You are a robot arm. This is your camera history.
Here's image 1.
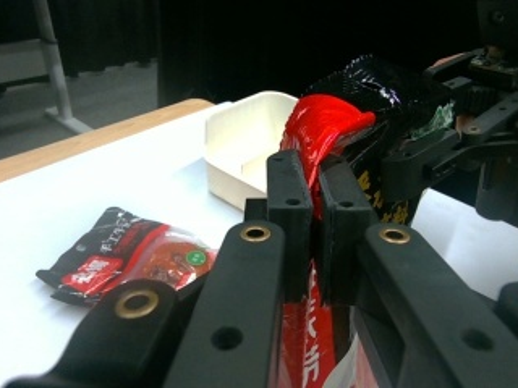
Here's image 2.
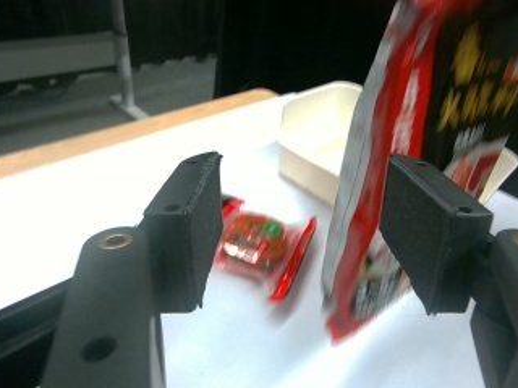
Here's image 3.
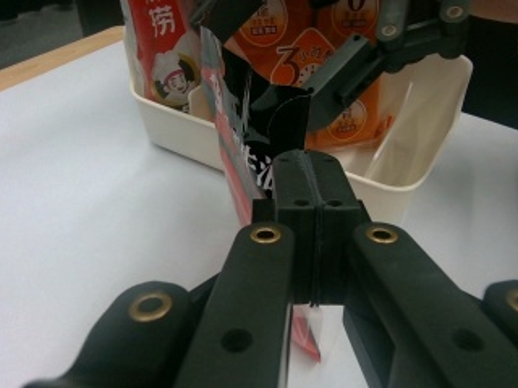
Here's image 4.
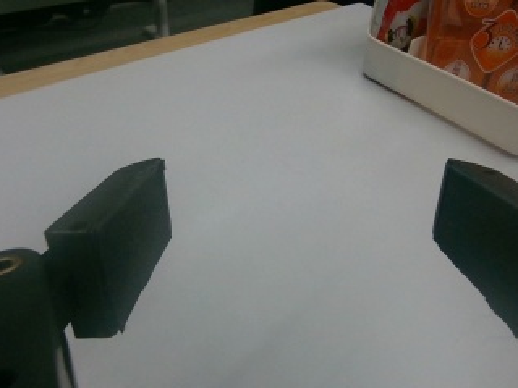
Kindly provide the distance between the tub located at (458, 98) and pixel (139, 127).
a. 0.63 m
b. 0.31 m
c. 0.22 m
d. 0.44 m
b. 0.31 m
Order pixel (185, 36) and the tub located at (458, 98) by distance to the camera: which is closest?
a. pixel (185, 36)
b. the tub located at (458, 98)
b. the tub located at (458, 98)
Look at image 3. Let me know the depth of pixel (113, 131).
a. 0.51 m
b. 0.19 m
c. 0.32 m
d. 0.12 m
c. 0.32 m
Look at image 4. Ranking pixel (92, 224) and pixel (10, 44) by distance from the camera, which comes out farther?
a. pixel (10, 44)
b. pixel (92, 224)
a. pixel (10, 44)
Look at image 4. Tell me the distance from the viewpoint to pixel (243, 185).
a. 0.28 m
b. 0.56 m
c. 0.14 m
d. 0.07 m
a. 0.28 m
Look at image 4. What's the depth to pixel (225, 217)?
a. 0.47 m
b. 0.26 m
b. 0.26 m
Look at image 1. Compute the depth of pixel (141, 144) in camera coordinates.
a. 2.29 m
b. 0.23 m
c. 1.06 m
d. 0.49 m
d. 0.49 m
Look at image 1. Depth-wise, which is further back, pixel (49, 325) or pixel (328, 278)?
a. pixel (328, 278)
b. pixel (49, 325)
b. pixel (49, 325)
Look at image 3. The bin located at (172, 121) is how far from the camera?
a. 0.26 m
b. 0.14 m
a. 0.26 m
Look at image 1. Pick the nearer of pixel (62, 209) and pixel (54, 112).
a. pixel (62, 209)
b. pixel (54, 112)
a. pixel (62, 209)
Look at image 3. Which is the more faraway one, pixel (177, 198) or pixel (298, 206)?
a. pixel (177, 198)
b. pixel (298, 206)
a. pixel (177, 198)
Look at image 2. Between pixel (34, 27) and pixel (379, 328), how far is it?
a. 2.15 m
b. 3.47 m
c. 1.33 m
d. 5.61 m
a. 2.15 m
